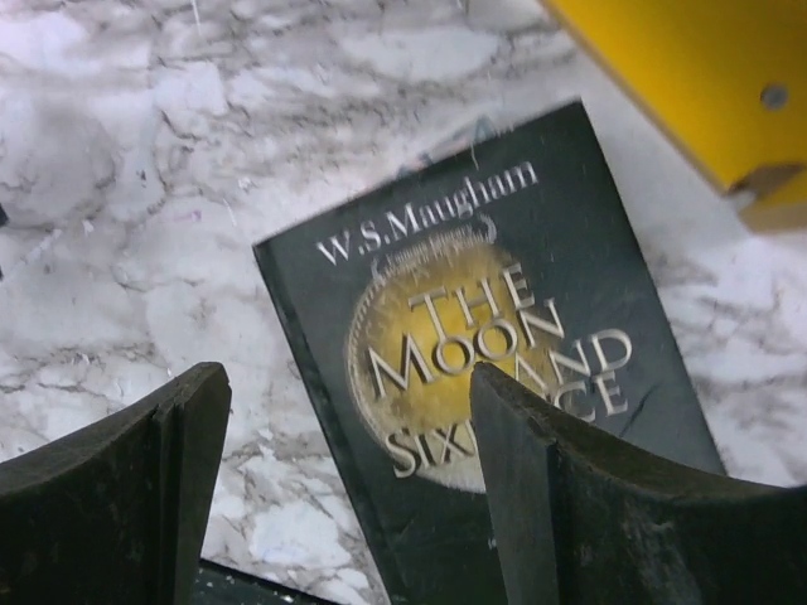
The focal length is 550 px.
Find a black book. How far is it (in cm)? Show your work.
Pixel: (476, 264)
Edge pixels: (326, 437), (660, 303)
Size in pixels = sqrt((660 - 326)**2 + (437 - 303)**2) = 360 px
Real size ~ 14.8 cm
Distance = focal length * real size / size in pixels = 550 * 14.8 / 360 = 22.6 cm
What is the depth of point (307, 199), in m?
0.281
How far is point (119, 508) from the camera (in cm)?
8.5
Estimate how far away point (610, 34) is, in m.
0.233
